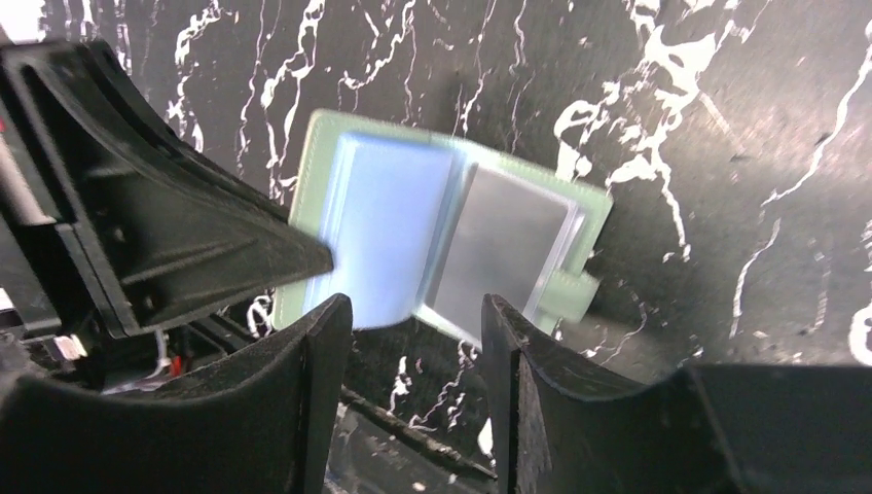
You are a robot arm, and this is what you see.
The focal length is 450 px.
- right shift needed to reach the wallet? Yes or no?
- yes
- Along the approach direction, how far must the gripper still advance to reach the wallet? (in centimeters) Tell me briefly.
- Approximately 6.9 centimetres.
